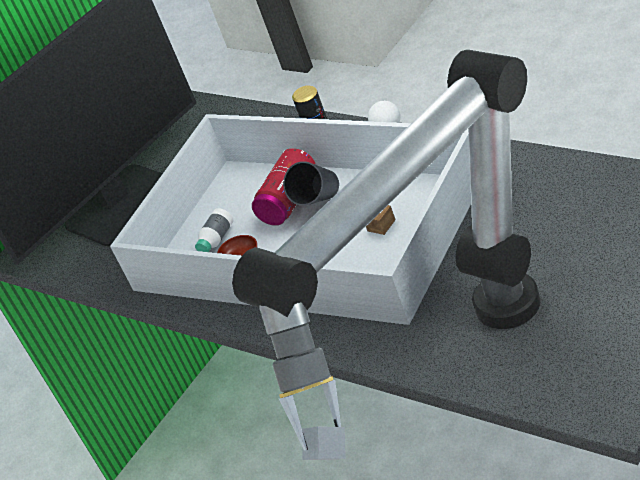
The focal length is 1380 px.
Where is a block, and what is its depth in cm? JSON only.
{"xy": [324, 443], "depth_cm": 200.3}
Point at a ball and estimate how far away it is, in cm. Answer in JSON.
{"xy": [384, 112], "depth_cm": 279.2}
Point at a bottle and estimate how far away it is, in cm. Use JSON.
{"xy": [213, 230], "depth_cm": 269.4}
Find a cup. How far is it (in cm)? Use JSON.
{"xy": [309, 183], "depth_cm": 272.7}
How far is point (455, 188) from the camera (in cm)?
252.7
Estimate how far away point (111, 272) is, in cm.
276.2
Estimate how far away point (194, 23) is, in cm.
488.4
